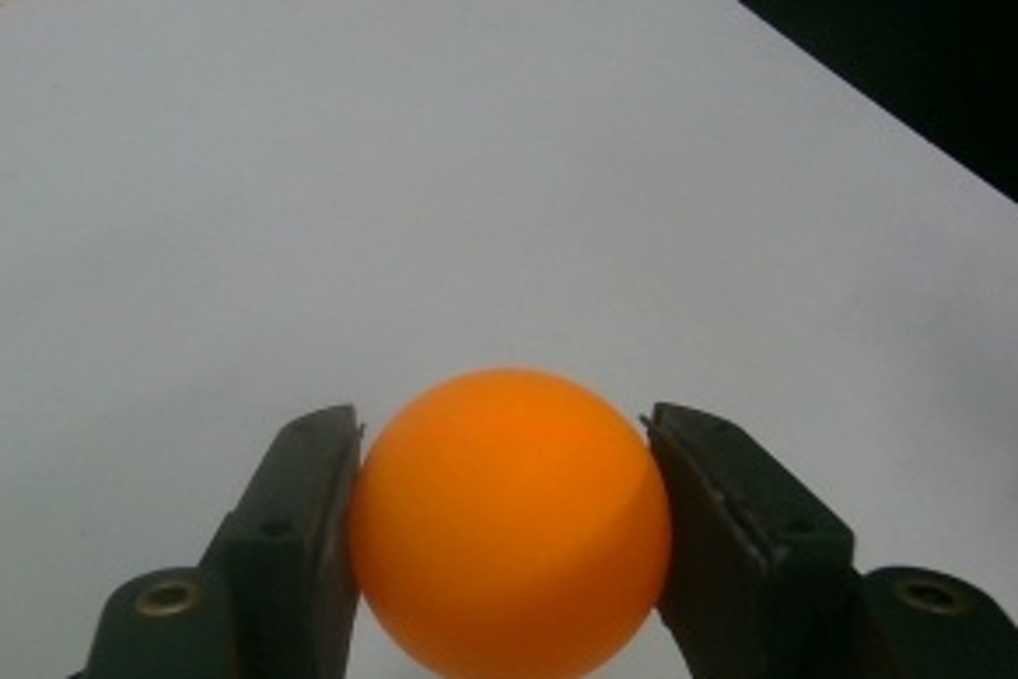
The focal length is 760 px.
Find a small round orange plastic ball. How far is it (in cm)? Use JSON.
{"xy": [509, 526], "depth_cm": 6.9}
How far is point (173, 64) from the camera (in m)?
0.281
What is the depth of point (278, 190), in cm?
26.1
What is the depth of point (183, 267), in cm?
23.1
